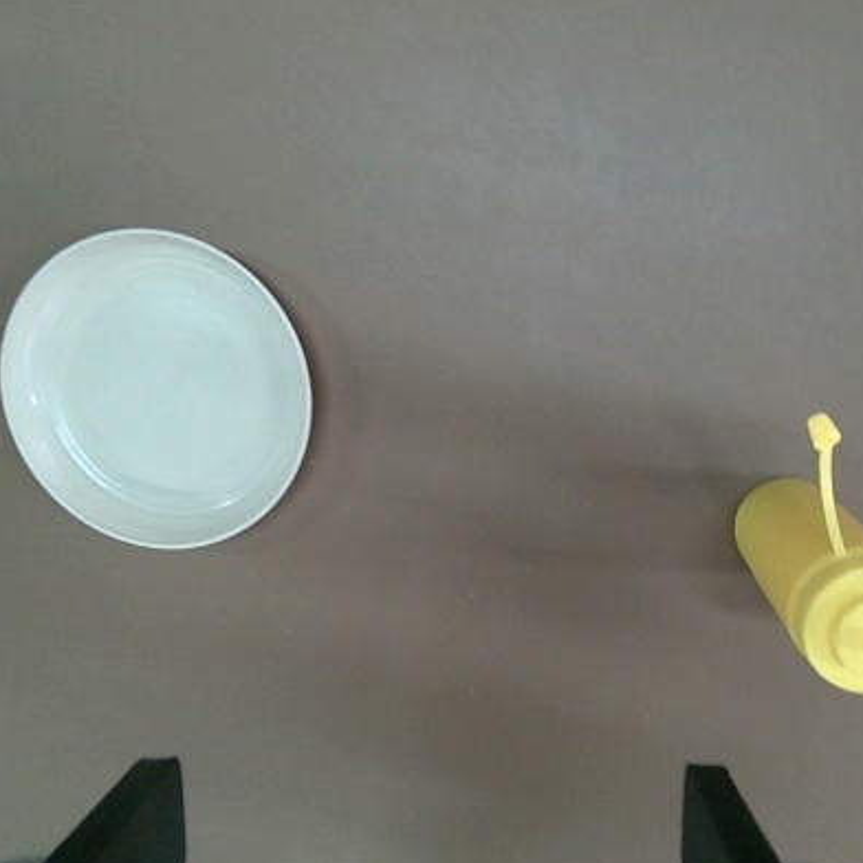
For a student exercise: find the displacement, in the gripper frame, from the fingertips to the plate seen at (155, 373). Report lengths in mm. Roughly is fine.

Left by 203 mm / up by 80 mm / forward by 391 mm

